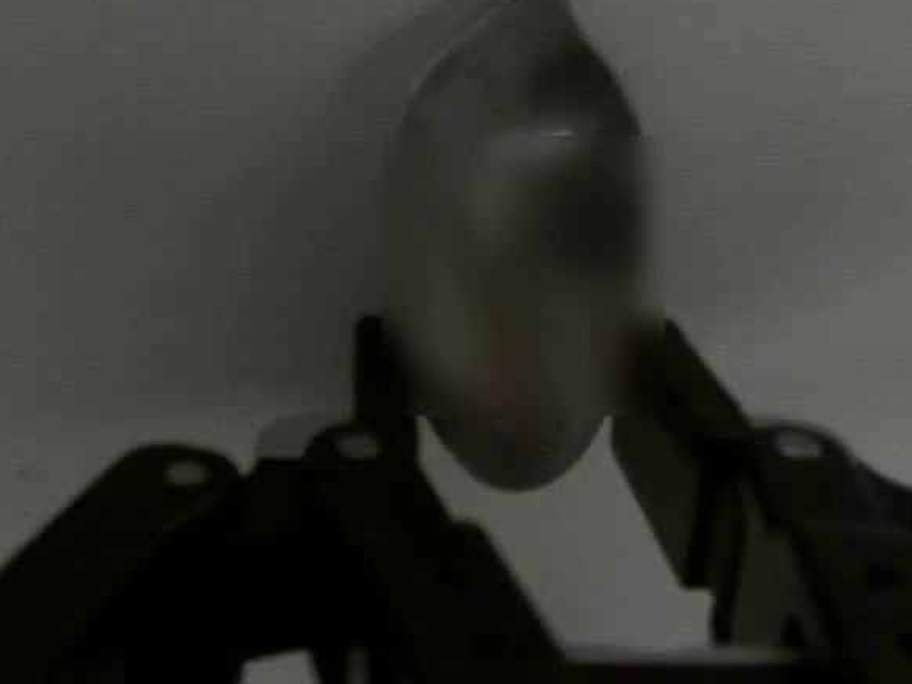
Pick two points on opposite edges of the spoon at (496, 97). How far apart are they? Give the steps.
Actual span ≈ 2.9 cm
Endpoints: (409, 100), (626, 94)
Span in the image = sqrt((626 - 409)^2 + (100 - 94)^2) = 217 px
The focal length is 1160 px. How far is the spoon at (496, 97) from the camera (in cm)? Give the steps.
Distance from the camera = focal length * actual span / span in the image = 1160 * 2.9 / 217 = 15.5 cm
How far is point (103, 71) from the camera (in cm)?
15.1
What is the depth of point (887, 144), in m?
0.18
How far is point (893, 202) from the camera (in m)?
0.18
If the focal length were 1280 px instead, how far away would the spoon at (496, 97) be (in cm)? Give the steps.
Distance from the camera = focal length * actual span / span in the image = 1280 * 2.9 / 217 = 17.1 cm
